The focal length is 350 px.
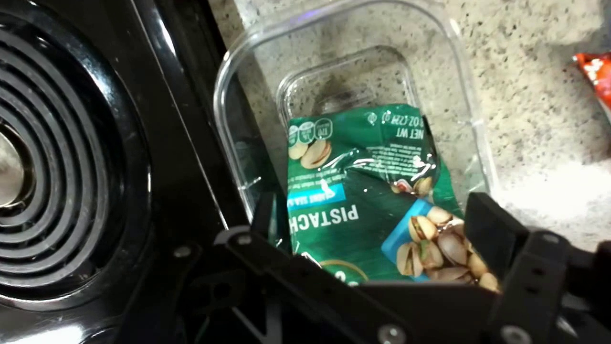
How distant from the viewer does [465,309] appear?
0.287 ft

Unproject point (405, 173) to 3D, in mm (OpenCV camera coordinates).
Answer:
(55, 0, 197)

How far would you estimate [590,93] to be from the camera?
0.23 metres

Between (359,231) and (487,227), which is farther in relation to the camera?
(359,231)

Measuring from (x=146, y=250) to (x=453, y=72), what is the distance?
9.75 inches

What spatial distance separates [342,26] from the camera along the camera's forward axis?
0.24 m

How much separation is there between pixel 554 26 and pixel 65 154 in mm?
326

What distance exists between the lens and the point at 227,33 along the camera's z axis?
0.26m

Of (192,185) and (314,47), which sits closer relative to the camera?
(192,185)

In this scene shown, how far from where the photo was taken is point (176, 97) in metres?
0.21

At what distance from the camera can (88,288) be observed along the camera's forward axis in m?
0.26

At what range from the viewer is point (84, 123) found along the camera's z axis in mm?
222

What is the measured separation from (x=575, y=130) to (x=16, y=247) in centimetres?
40.2

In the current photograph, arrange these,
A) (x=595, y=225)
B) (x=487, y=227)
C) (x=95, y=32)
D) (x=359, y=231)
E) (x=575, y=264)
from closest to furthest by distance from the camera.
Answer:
(x=575, y=264) < (x=487, y=227) < (x=359, y=231) < (x=95, y=32) < (x=595, y=225)

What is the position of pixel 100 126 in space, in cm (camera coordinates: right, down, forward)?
(-13.3, -3.0, 22.5)

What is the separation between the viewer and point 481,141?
0.549 ft

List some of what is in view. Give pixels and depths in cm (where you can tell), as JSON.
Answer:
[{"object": "clear plastic tray", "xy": [439, 81]}, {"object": "green pistachio bag", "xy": [372, 191], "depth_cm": 19.3}]

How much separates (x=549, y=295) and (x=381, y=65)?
191 millimetres
